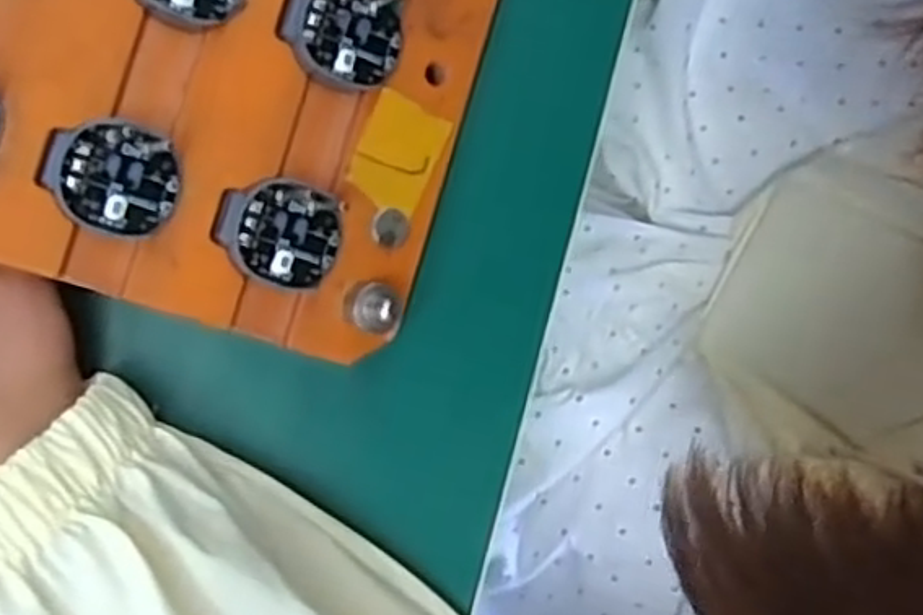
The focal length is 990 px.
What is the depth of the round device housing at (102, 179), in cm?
21.9
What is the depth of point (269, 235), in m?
0.230
